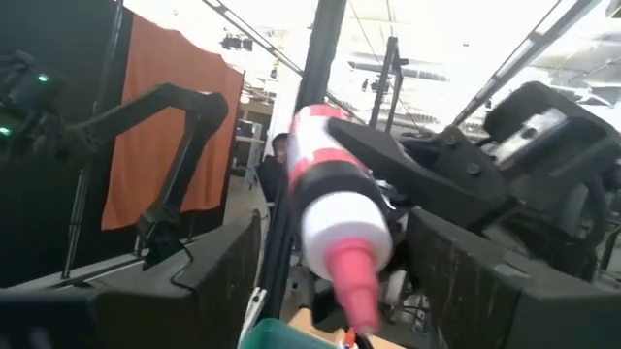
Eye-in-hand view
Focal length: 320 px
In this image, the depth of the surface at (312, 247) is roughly 9.6 cm.
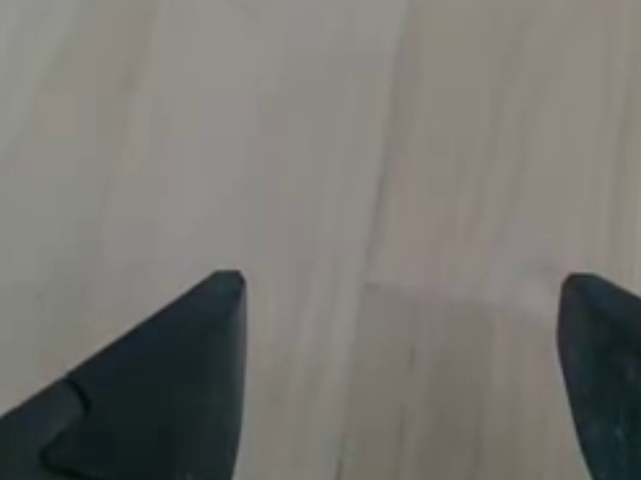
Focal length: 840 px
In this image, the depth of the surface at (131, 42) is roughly 15.2 cm.
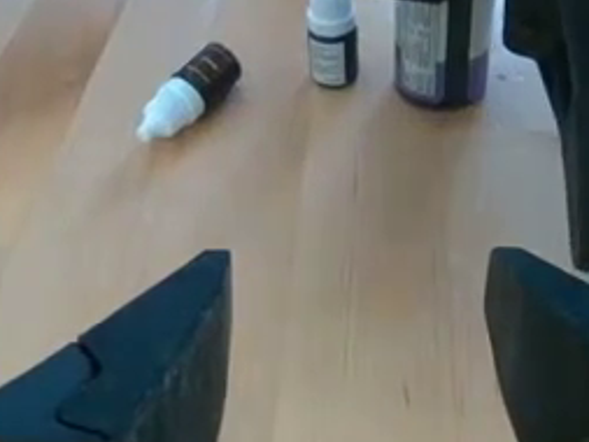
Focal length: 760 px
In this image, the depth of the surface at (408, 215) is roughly 24.3 cm.
